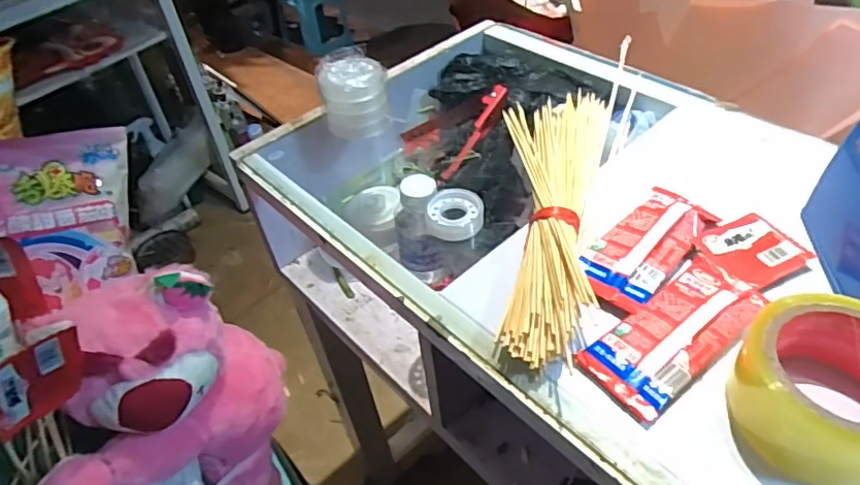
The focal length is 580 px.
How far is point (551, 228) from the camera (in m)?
0.481
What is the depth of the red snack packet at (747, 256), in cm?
45.0
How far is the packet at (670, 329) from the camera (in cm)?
40.4
